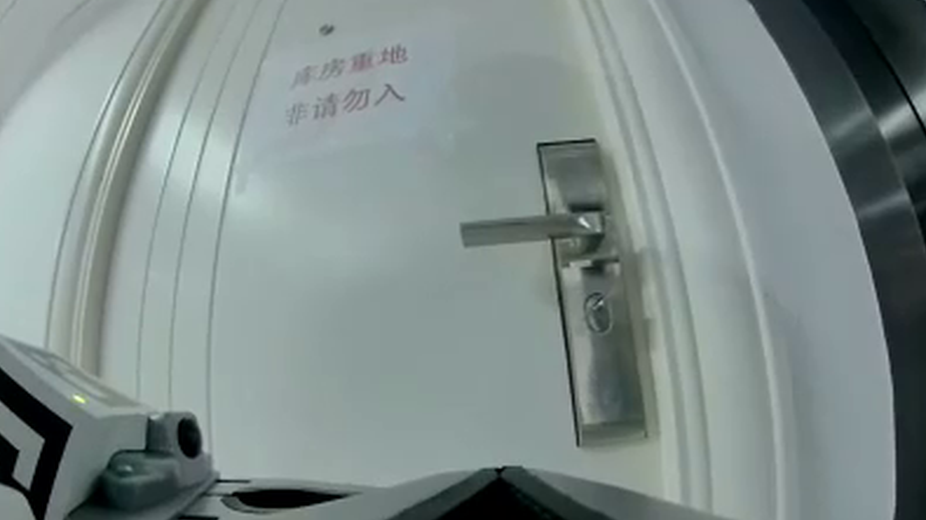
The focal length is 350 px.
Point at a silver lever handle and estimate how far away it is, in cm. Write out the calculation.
Location: (533, 233)
Endpoints: (460, 232), (598, 226)
Span in pixels = √((598 - 460)² + (232 - 226)²) = 138 px
Real span ≈ 12.2 cm
Distance from the camera = focal length · real span / span in pixels = 350 · 12.2 / 138 = 30.9 cm
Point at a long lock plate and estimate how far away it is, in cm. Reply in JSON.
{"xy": [596, 336], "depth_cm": 33.9}
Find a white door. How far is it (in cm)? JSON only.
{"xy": [359, 289], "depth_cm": 37.1}
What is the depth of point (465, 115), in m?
0.411
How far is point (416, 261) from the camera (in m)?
0.378
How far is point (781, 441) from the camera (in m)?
0.258
